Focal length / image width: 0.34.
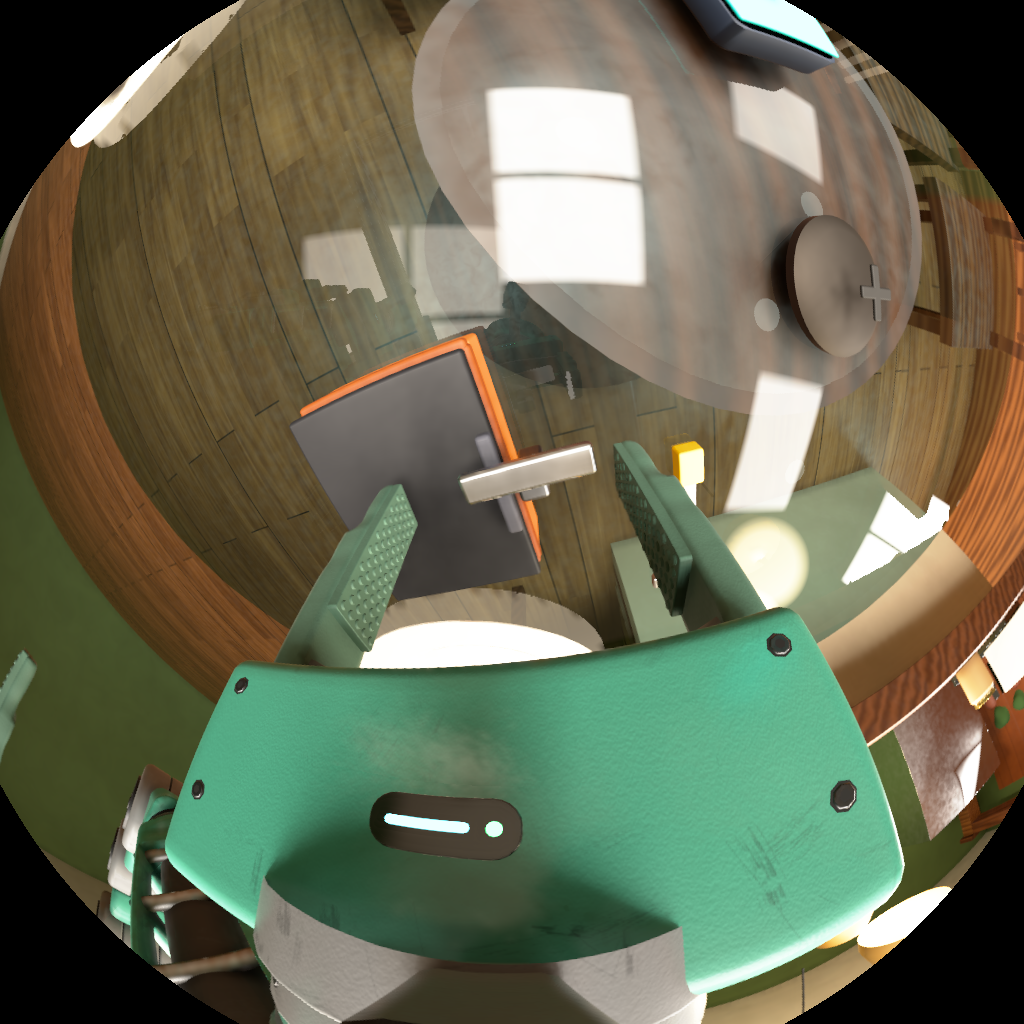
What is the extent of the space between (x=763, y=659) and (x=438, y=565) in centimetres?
16.3

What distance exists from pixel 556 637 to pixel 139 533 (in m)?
2.522

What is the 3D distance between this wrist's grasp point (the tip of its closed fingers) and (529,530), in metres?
0.046

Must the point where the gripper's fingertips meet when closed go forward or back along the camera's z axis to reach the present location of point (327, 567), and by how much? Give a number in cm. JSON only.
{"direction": "back", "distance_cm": 4.5}

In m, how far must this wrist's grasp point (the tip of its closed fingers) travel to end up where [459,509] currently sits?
0.030

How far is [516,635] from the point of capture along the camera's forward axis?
0.285 m

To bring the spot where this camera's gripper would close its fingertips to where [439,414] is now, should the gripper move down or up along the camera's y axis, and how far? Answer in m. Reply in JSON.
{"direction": "up", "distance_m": 0.027}

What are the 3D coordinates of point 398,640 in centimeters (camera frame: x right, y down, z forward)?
(-10.4, 11.8, 29.5)

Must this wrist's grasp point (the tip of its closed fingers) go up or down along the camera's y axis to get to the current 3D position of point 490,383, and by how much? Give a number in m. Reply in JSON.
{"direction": "up", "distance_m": 0.054}

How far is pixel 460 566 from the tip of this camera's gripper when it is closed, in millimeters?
61

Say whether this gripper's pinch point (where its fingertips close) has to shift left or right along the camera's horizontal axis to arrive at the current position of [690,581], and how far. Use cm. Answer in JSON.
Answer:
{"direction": "right", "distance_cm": 4.5}

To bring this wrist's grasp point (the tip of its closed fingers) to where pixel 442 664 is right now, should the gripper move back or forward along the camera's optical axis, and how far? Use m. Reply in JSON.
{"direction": "forward", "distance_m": 0.192}

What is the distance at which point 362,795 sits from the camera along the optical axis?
0.032 metres

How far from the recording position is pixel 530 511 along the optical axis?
20.2 centimetres

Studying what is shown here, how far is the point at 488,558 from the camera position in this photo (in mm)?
178

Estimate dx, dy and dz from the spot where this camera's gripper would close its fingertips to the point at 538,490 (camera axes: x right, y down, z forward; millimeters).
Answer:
(12, 4, -9)

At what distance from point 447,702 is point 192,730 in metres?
5.278

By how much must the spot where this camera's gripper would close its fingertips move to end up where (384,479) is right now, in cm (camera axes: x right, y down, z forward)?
(-5.7, -0.3, 0.7)

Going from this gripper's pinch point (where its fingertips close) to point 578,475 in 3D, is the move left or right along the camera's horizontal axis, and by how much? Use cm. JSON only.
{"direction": "right", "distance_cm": 2.6}

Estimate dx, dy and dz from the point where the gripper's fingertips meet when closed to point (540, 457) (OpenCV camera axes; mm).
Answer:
(12, -7, -22)
